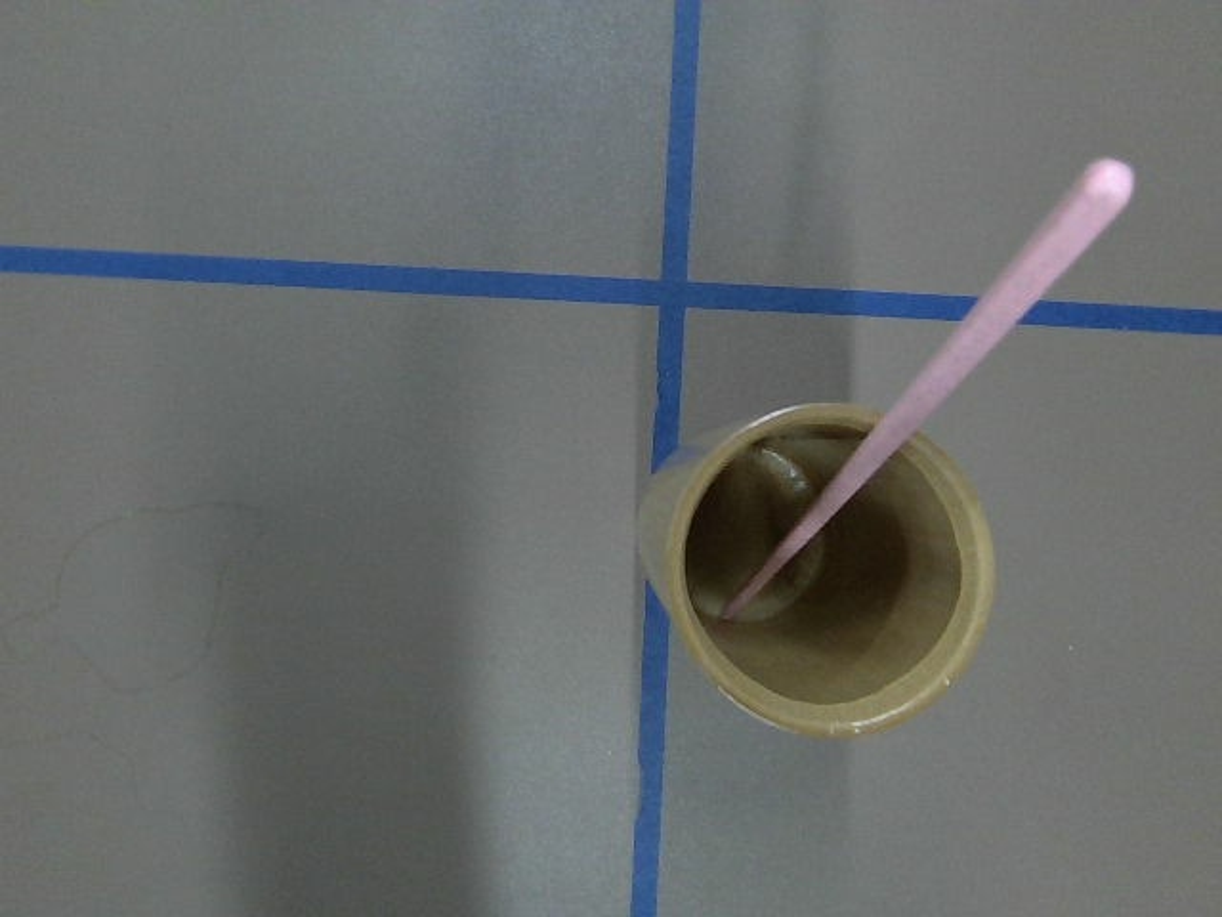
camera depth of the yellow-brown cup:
10.6 inches.
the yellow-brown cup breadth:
3.2 inches.
